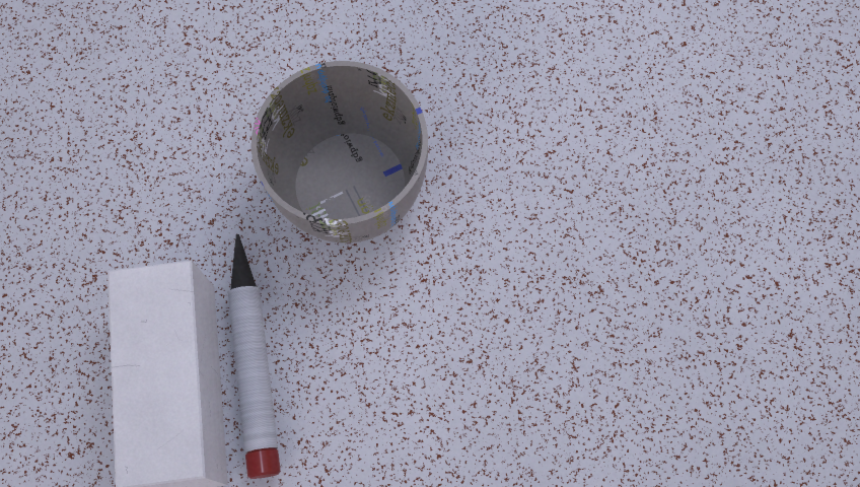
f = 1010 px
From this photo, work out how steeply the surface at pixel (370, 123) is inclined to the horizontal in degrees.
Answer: 70
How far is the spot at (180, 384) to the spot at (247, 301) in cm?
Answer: 5.6
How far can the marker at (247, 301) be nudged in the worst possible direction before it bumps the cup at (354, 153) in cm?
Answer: 2.5
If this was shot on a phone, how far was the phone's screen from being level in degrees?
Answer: 17
